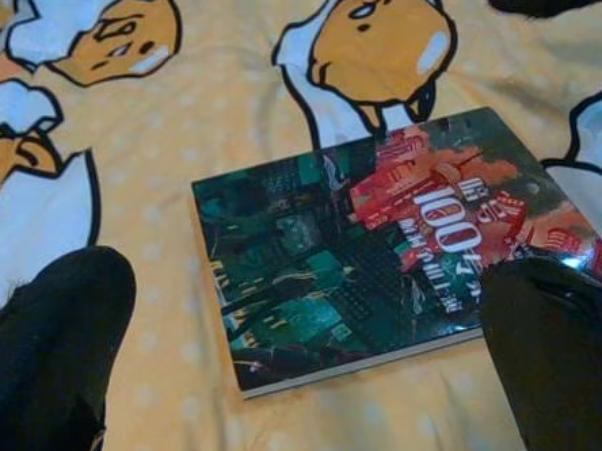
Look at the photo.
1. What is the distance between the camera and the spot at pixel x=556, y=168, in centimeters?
34.4 centimeters
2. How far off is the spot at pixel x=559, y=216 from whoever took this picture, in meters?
0.311 meters
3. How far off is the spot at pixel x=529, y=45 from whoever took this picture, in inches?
16.5 inches
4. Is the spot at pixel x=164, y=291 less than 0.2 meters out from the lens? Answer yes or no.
no
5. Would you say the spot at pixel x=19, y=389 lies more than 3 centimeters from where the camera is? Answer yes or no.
yes
